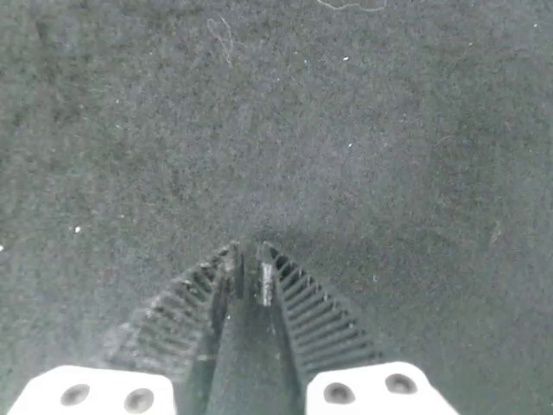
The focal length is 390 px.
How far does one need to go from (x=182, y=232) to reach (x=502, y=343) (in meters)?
0.13

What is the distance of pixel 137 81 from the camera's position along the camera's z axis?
14.9cm

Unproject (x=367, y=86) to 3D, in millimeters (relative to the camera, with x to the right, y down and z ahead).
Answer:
(39, -47, 158)

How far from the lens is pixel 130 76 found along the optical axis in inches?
5.88

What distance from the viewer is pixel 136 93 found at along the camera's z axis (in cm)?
14.9

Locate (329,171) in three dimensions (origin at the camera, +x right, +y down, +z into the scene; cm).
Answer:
(2.3, -1.3, 15.5)

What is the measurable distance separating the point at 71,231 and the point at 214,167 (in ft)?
0.19

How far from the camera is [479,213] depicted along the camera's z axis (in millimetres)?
159

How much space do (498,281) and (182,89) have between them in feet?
0.48

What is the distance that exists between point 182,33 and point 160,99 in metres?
0.03

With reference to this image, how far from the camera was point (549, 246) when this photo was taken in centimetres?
16.1

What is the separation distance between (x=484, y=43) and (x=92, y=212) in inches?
6.73

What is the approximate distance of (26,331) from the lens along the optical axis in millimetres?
141

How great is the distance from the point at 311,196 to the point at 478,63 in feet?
0.29

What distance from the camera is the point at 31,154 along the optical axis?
0.14 metres

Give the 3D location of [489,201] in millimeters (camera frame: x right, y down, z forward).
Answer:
(89, -1, 160)

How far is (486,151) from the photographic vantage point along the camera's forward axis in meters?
0.16

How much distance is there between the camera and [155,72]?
0.493 ft
